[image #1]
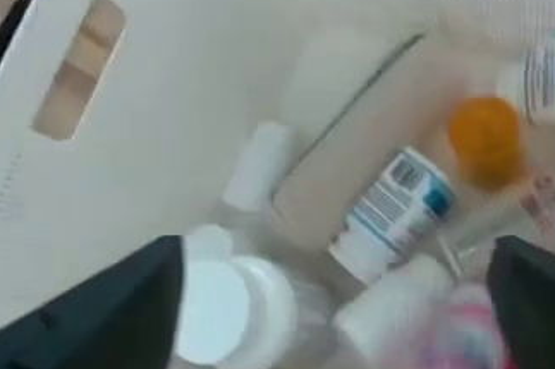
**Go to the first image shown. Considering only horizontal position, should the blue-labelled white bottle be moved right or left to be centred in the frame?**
Left.

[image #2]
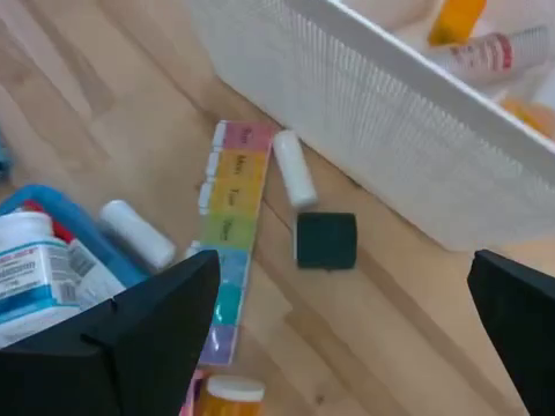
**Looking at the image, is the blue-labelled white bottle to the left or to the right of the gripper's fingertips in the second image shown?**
Left.

